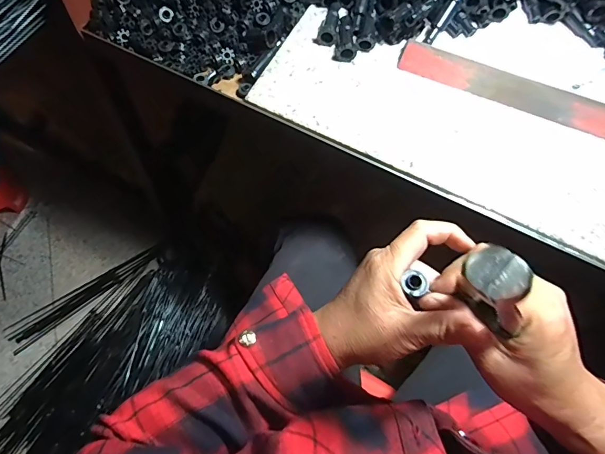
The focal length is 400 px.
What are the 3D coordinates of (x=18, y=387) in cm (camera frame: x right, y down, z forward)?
(-75.7, 42.4, 102.0)

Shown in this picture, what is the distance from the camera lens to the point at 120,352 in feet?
3.288

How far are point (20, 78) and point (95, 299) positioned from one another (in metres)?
0.705

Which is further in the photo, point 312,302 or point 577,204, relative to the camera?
point 312,302

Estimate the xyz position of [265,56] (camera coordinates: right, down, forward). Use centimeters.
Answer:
(-4.8, -21.6, 48.5)

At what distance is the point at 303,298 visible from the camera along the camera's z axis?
0.539m

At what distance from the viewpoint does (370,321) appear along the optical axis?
285mm

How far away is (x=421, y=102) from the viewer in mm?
479

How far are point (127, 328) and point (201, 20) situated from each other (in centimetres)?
83.6

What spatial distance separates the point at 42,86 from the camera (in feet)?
3.667

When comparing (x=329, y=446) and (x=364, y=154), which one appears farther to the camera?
(x=364, y=154)

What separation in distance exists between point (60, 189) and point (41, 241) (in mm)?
173

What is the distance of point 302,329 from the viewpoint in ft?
1.011

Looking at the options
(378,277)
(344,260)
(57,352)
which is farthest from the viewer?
(57,352)

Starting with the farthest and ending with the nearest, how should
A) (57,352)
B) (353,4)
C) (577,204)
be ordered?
(57,352)
(353,4)
(577,204)

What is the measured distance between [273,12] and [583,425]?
511mm

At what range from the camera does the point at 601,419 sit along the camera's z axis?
11.08 inches

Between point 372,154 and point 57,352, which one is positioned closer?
point 372,154

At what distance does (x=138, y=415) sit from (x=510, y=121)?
484 millimetres

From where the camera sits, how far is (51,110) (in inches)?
45.03

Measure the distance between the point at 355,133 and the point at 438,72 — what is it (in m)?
0.138

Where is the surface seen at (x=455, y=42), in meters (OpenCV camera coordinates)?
(0.212, -0.260, 0.564)

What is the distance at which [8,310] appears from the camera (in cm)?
108.6
